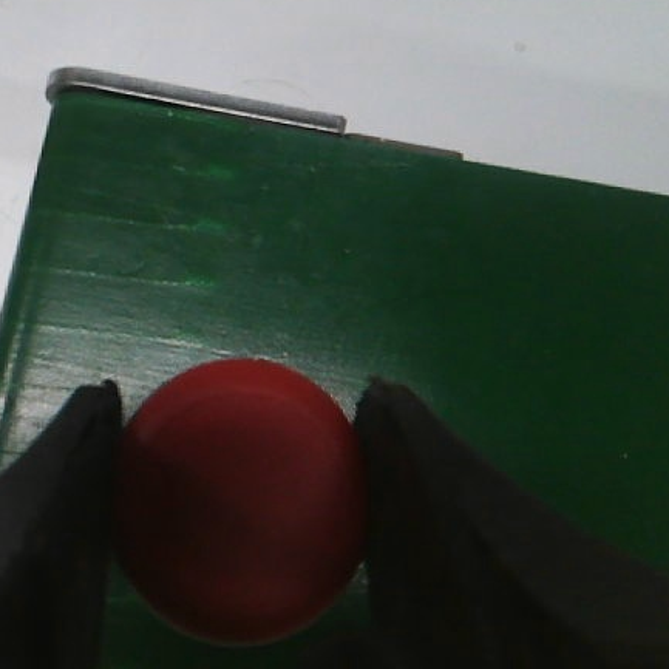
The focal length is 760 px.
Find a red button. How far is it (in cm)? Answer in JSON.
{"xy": [240, 499], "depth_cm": 11.1}
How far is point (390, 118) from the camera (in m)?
0.283
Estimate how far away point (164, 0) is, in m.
0.288
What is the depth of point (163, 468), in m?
0.113
